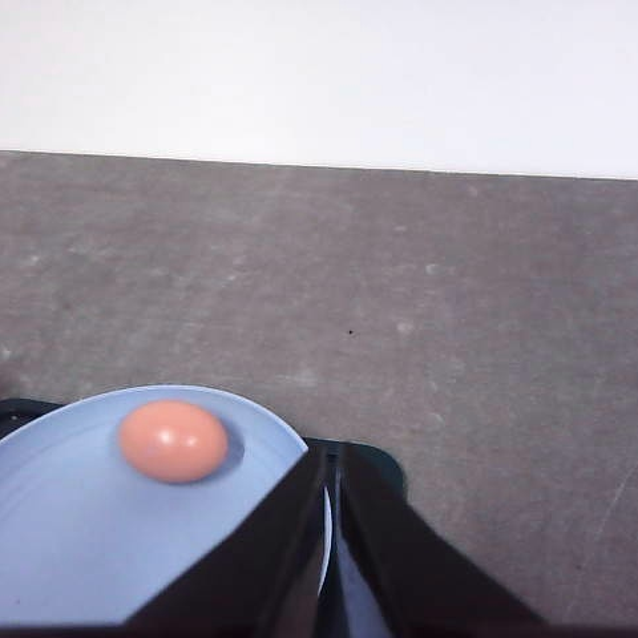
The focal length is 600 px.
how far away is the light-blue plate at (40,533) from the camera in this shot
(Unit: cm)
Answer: about 30.7 cm
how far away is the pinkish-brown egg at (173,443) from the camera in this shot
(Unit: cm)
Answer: about 31.0 cm
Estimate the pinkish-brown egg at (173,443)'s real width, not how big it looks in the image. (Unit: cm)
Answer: about 5.8 cm
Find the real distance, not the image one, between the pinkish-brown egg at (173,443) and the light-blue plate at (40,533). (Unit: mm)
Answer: about 80 mm
